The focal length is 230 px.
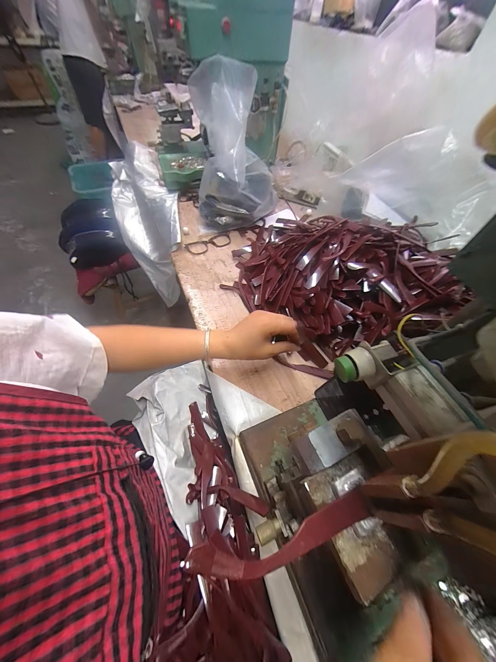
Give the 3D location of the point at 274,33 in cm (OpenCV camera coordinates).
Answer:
(7.1, -80.0, 61.4)

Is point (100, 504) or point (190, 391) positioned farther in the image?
point (190, 391)

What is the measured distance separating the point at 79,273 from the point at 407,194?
131.0 cm

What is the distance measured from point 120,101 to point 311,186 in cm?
146.5

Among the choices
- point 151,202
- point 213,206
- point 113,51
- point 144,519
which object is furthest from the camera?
point 113,51

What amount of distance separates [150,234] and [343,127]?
894 millimetres

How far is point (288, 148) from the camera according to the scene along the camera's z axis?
3.716 ft

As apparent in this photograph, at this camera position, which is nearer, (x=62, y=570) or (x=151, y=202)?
(x=62, y=570)

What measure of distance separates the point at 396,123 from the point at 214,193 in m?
0.654

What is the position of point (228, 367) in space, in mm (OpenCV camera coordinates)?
(-41, 76, 475)

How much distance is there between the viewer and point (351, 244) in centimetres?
53.0

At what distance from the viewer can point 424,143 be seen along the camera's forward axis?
59.5 centimetres

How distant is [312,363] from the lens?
49.4 centimetres

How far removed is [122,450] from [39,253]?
2.535 metres

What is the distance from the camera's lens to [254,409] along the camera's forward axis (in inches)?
16.55

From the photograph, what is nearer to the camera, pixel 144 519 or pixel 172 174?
pixel 144 519

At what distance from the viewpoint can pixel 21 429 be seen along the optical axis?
18.0 cm

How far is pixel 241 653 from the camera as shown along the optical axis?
293mm

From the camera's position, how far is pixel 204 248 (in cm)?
70.3

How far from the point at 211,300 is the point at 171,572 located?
0.489 metres

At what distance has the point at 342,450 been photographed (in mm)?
210

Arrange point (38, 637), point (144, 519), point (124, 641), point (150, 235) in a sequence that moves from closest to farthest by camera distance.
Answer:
point (38, 637) → point (124, 641) → point (144, 519) → point (150, 235)

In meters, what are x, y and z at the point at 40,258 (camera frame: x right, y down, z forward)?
(-1.798, -0.632, 1.982)
